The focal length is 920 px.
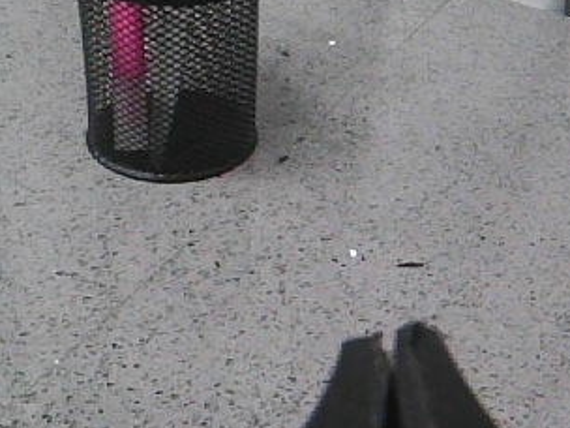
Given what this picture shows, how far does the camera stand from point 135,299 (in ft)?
1.232

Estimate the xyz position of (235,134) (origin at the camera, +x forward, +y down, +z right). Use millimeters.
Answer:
(445, -38, -24)

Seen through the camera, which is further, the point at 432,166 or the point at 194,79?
the point at 432,166

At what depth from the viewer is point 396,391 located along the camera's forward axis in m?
0.096

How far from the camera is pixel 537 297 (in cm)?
38.5

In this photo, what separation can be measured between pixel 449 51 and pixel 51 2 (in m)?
0.247

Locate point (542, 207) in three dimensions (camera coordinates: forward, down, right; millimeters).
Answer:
(436, -3, 125)

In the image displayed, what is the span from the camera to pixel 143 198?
429 mm

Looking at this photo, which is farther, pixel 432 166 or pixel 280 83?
pixel 280 83

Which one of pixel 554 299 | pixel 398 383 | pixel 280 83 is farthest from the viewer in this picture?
pixel 280 83

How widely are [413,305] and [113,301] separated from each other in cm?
11.9

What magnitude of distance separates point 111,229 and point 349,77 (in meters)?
0.184

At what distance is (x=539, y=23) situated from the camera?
0.600 metres

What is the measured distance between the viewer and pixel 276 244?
0.406 meters

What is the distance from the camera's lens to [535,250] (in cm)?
41.0

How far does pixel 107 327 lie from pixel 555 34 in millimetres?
368

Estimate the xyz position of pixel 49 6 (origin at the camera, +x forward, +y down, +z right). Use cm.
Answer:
(57.7, -12.7, -14.2)

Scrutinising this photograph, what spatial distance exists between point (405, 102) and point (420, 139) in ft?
0.126

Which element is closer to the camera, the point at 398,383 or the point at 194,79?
the point at 398,383

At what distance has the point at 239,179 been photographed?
0.444 metres

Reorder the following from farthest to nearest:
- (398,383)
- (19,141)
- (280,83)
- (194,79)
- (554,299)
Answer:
(280,83) > (19,141) > (194,79) > (554,299) > (398,383)

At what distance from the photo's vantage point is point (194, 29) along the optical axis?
0.396 metres

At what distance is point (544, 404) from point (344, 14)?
1.085ft
